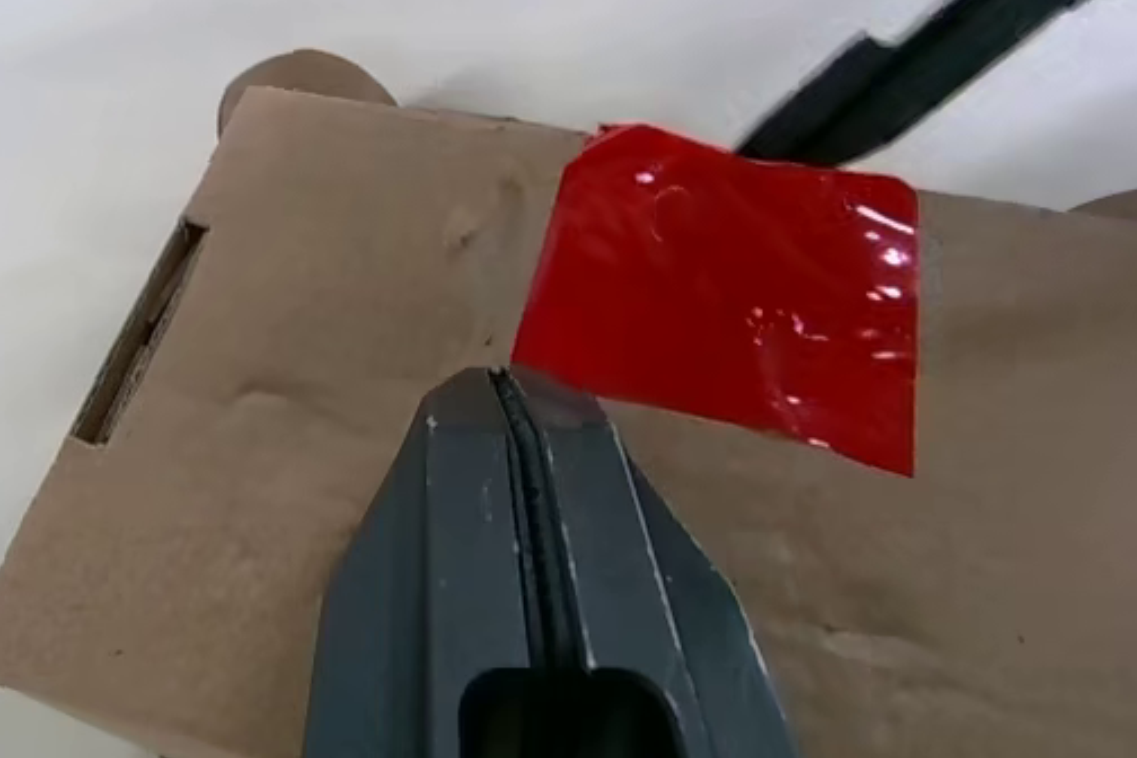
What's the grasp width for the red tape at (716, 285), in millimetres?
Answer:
47 mm
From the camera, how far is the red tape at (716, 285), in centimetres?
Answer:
11.1 cm
